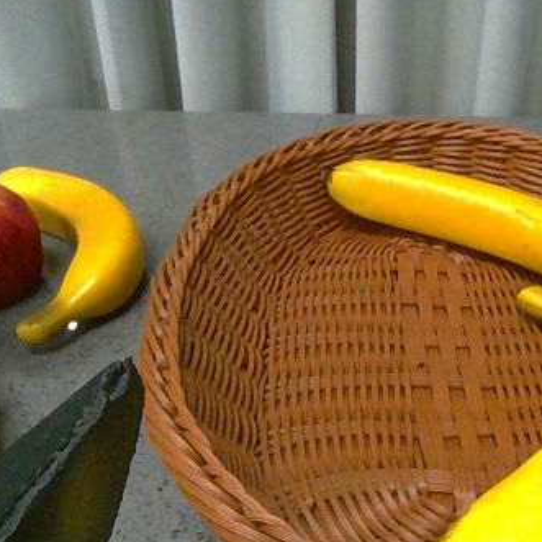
If I pad the canvas so the yellow banana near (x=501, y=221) ends up centred, which side needs no padding, left or right?
Left
A vertical line starts at the photo's centre and slides sideways. To cross the yellow banana before reaching a side edge, which way should it slide, right or left?
Right
